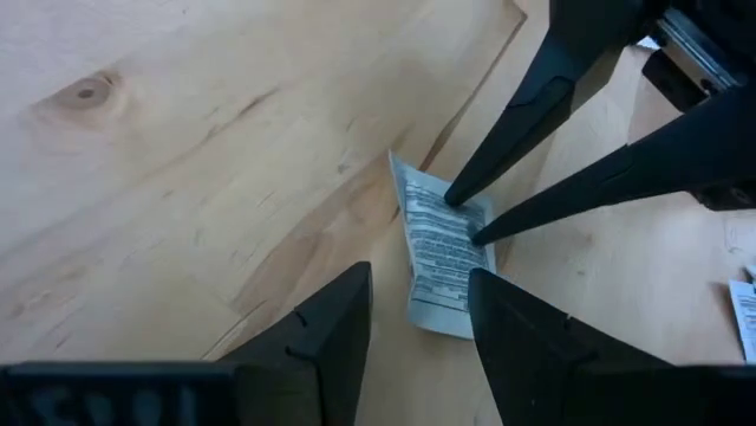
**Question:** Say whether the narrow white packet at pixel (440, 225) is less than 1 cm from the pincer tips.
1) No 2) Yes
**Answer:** 1) No

